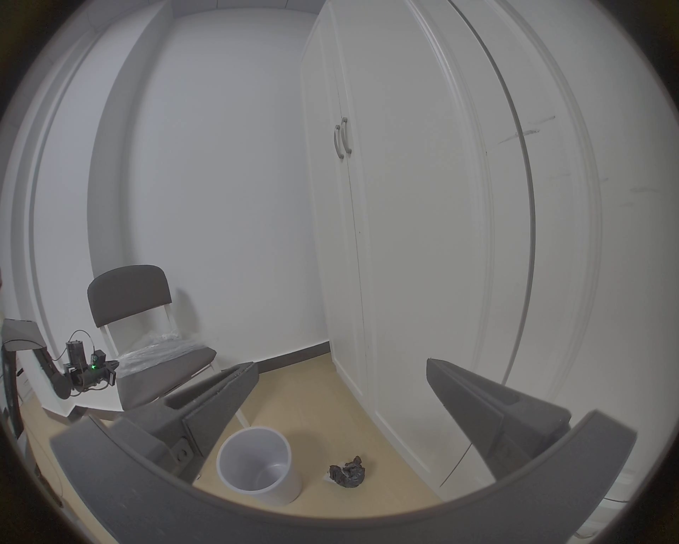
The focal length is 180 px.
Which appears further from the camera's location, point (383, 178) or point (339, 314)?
point (339, 314)

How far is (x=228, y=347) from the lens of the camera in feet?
3.046

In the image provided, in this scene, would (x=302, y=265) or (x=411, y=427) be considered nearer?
(x=411, y=427)

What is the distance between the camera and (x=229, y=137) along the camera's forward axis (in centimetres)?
74.8

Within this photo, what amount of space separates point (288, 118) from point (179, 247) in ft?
3.099

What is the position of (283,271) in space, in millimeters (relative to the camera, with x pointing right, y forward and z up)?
(-318, 1010, 10)

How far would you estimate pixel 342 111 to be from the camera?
1.340ft

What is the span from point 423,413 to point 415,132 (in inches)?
22.86

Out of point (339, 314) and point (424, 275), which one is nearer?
point (424, 275)

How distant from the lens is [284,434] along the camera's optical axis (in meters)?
0.612

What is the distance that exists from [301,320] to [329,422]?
591mm

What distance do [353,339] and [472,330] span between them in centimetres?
47.3

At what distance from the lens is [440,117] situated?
0.193 metres

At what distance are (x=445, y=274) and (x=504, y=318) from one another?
0.357 feet

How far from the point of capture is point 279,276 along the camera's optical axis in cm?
100.4

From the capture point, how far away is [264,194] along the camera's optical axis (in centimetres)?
89.8

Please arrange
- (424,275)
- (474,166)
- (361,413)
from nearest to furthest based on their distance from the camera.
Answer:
(474,166)
(424,275)
(361,413)

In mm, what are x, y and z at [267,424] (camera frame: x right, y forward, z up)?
(-331, 660, -700)

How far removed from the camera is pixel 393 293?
0.393 metres

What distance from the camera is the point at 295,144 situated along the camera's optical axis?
90.7cm

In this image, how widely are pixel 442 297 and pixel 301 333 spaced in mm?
990

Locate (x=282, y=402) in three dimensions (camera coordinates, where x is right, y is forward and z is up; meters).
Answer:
(-0.297, 0.800, -0.668)

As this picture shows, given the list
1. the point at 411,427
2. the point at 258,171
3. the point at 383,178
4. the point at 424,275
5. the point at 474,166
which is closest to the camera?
the point at 474,166
